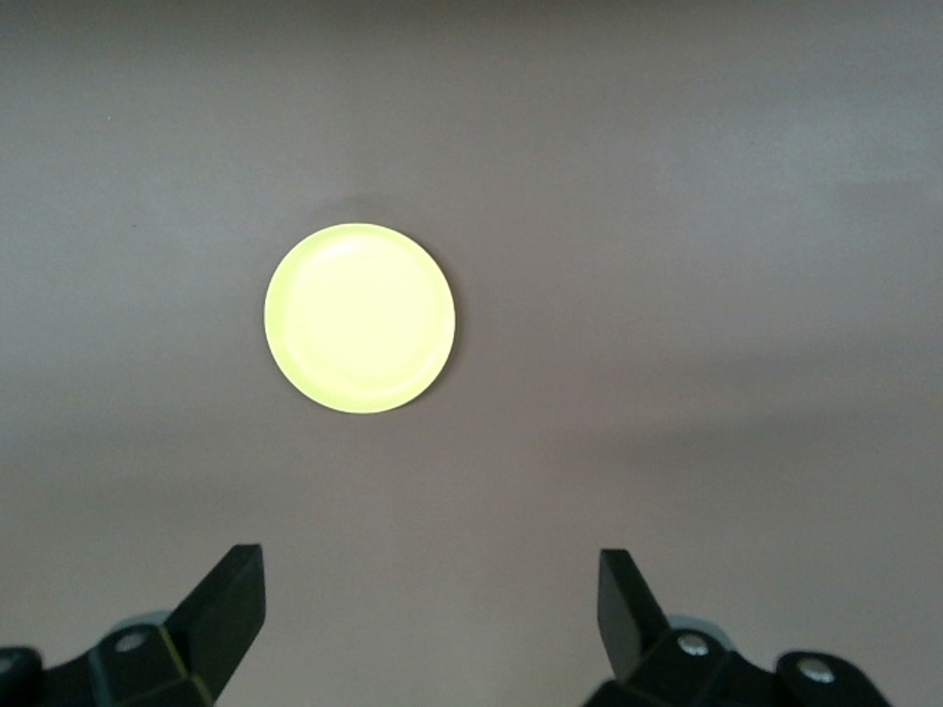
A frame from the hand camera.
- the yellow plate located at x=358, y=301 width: 184 millimetres.
